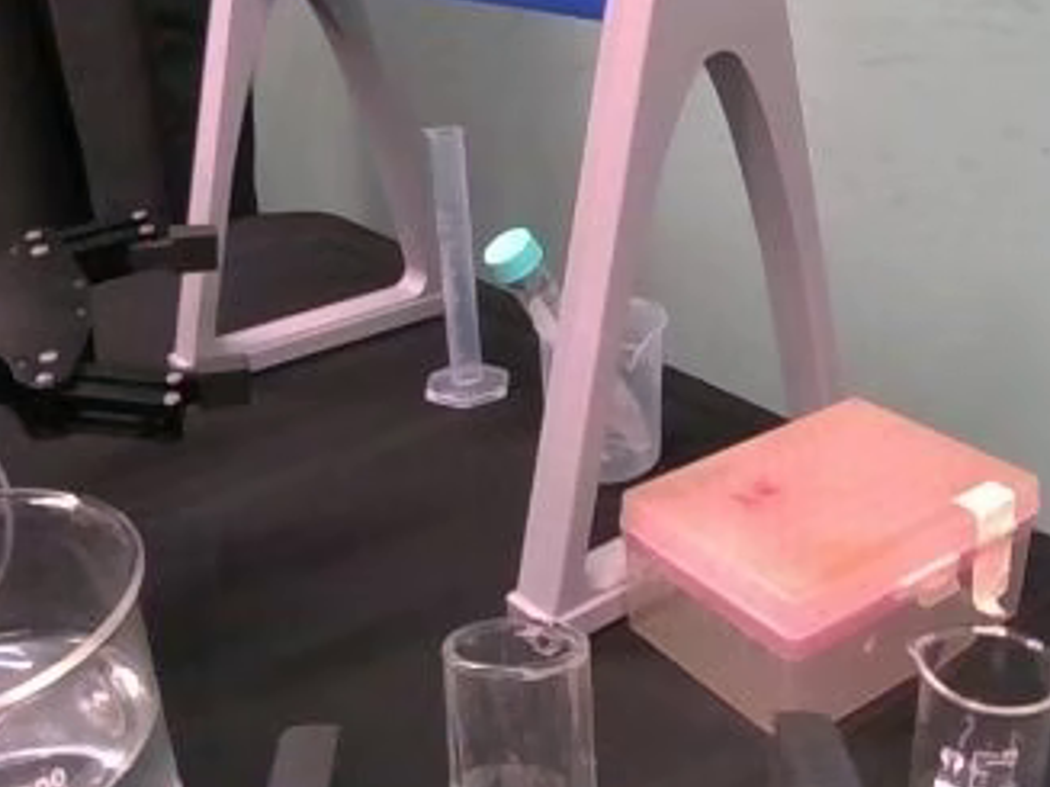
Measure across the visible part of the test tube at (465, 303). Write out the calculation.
Physical size ≈ 13.0 cm
Edges: (465, 139), (465, 406)
Apparent size = 406 - 139 = 267 px
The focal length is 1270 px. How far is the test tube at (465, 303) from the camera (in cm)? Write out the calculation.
Distance from the camera = focal length * physical size / apparent size = 1270 * 13.0 / 267 = 61.8 cm
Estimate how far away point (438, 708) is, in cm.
41.6
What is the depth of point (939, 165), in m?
0.79
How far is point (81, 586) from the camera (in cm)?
31.8
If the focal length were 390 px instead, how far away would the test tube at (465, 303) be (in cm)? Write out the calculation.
Distance from the camera = focal length * physical size / apparent size = 390 * 13.0 / 267 = 19.0 cm
